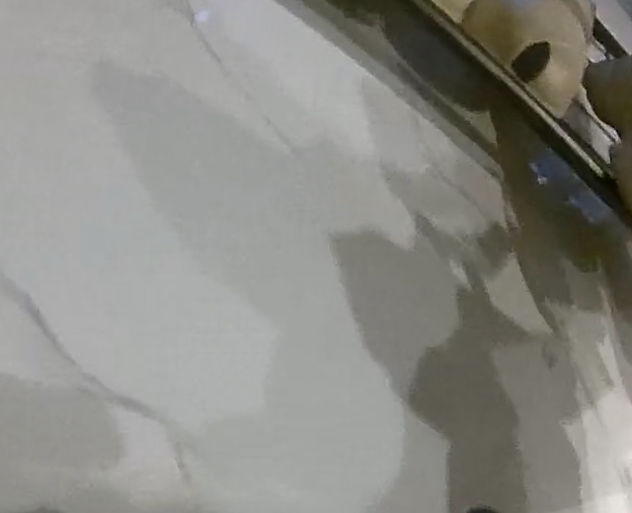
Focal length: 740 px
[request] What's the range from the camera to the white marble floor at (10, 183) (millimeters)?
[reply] 213 millimetres
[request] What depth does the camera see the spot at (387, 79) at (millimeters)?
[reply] 407 millimetres
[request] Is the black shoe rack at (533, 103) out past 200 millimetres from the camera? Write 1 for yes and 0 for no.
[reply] 1
